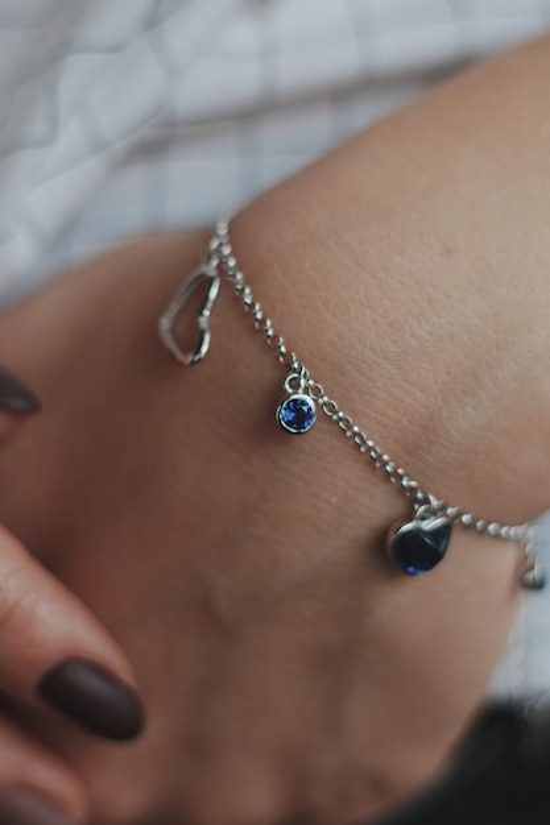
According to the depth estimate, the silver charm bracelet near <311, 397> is 138 millimetres from the camera.
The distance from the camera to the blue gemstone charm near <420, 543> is 140 millimetres.
